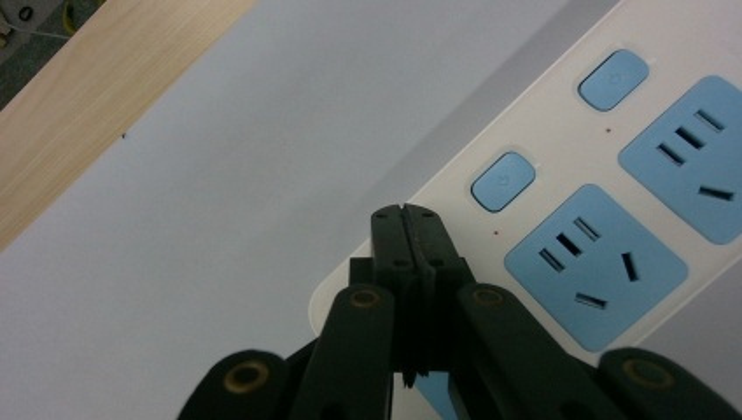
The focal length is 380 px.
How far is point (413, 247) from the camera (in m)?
0.085
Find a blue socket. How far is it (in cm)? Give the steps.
Pixel: (594, 265)
Edges: (549, 312), (640, 224)
Size in the image = sqrt((640 - 549)^2 + (312 - 224)^2) = 127 px
Actual size: about 3.4 cm
Depth = focal length * actual size / size in the image = 380 * 3.4 / 127 = 10.2 cm
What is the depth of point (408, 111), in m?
0.152
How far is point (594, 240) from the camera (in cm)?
10.4
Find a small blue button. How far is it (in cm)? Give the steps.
Pixel: (503, 181)
Edges: (480, 203), (524, 159)
Size in the image = sqrt((524 - 480)^2 + (203 - 159)^2) = 62 px
Actual size: about 1.8 cm
Depth = focal length * actual size / size in the image = 380 * 1.8 / 62 = 11.0 cm
